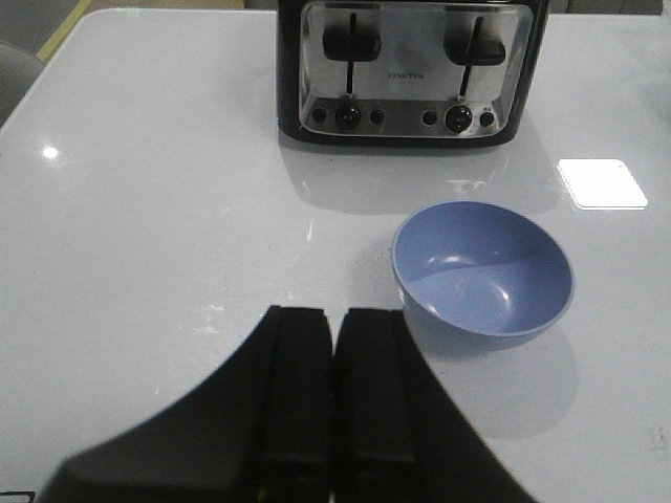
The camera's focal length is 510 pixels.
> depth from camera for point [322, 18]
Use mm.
470 millimetres from the camera.
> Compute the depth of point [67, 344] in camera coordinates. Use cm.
39.5 centimetres.
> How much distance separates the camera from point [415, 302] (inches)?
Looks like 14.4 inches.
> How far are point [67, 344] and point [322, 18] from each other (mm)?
Straight line: 347 millimetres.
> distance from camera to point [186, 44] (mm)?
Approximately 736 millimetres.
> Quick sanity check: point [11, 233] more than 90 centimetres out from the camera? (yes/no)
no
